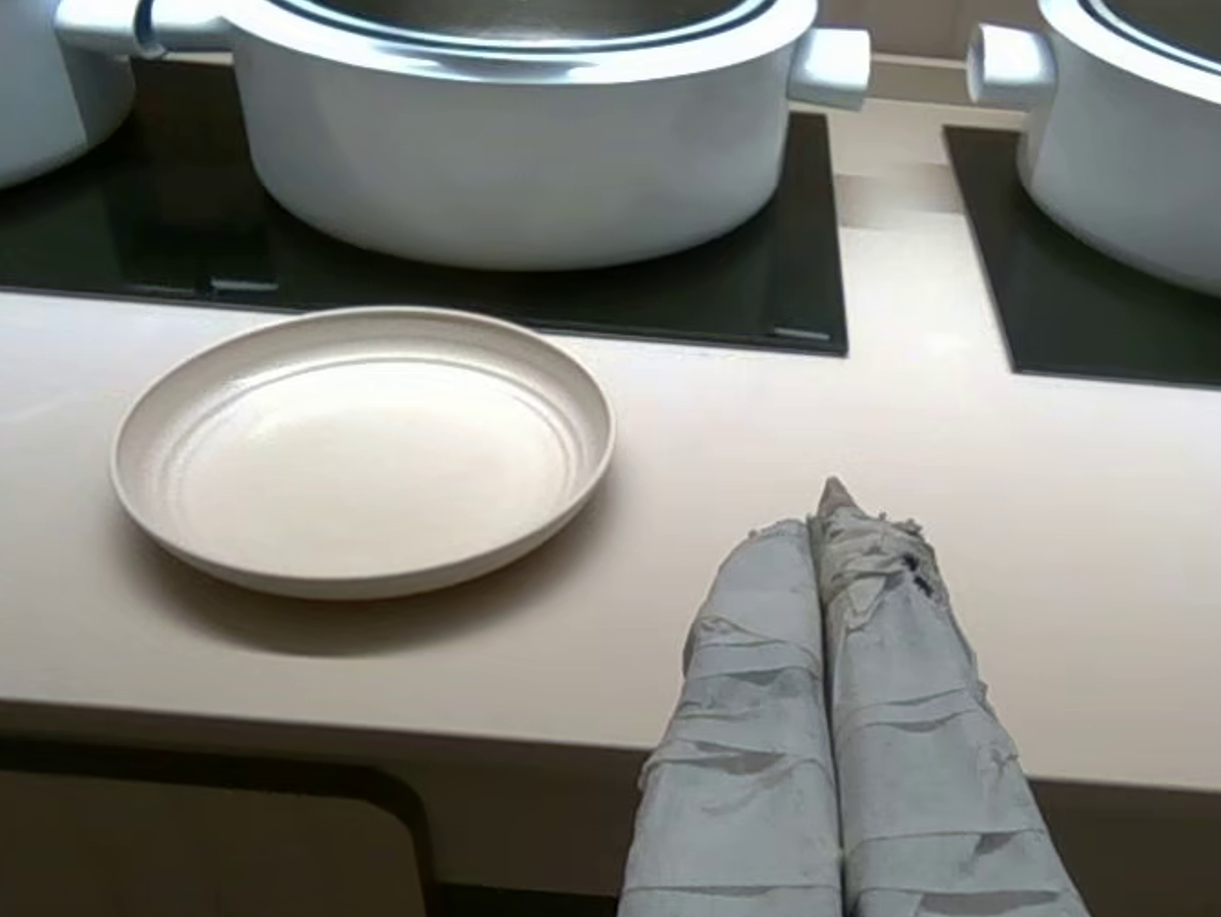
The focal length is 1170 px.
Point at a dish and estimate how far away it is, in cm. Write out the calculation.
Position in the image: (365, 451)
Opposite edges: (113, 486), (612, 423)
Size in pixels = sqrt((612 - 113)^2 + (486 - 423)^2) = 503 px
Real size ≈ 19.3 cm
Distance = focal length * real size / size in pixels = 1170 * 19.3 / 503 = 44.9 cm
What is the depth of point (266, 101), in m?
0.581
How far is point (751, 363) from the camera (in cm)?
57.4
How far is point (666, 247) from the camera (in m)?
0.636
